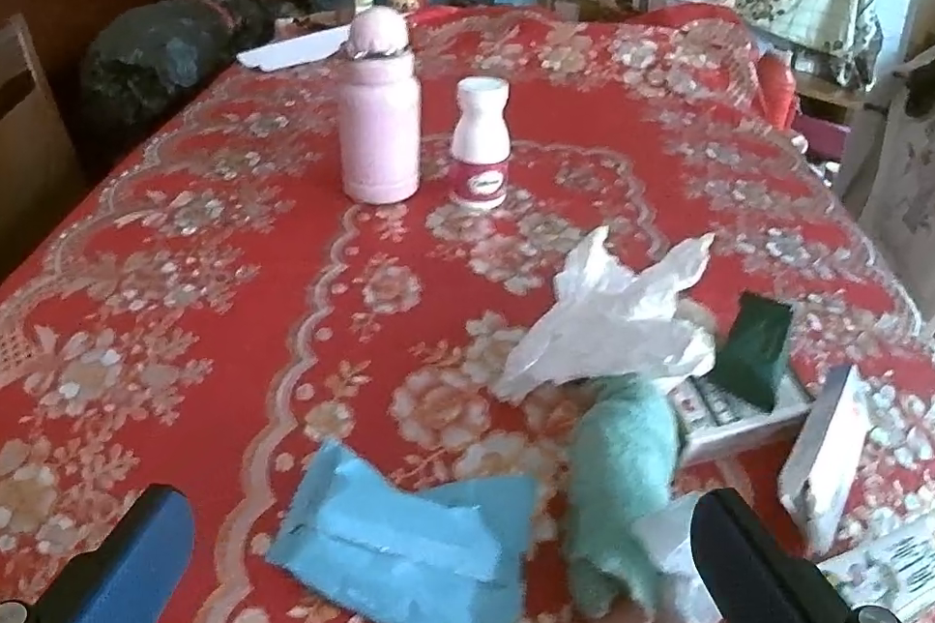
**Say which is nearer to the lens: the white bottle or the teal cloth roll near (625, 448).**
teal cloth roll

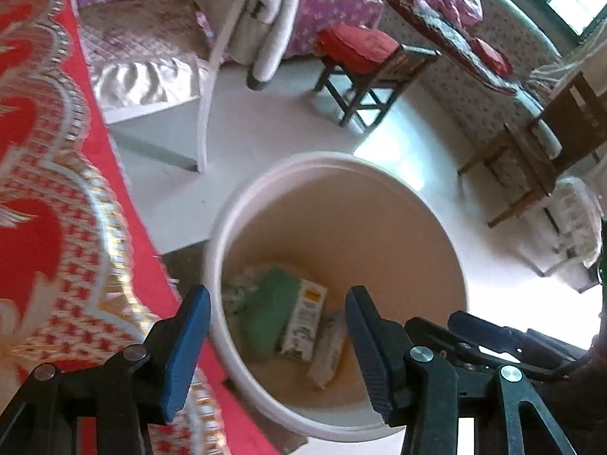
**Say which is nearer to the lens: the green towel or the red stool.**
green towel

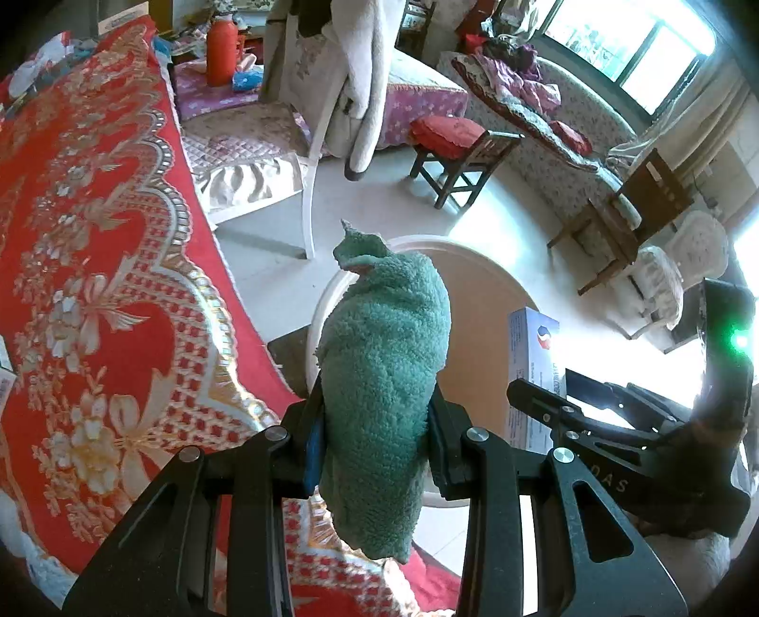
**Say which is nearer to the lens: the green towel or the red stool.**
green towel

